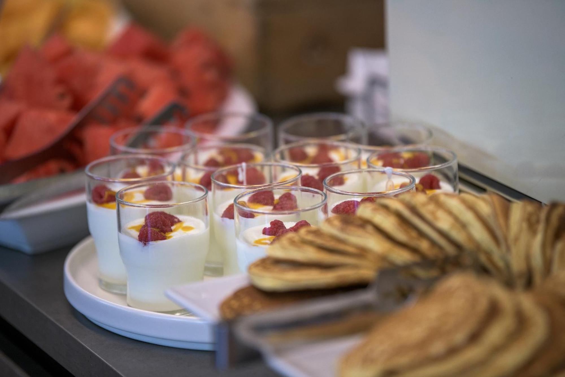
Question: Quick question, how long is the glass cup of yogurt seen at x=106, y=206? In millimetres, please.
Answer: 96

Question: Whats the length of the raspberry seen at x=162, y=215
In millimetres, please.
Answer: 22

Question: what is distance between the raspberry seen at x=162, y=215 and the glass cup of yogurt seen at x=106, y=206
In millimetres, please.
Answer: 78

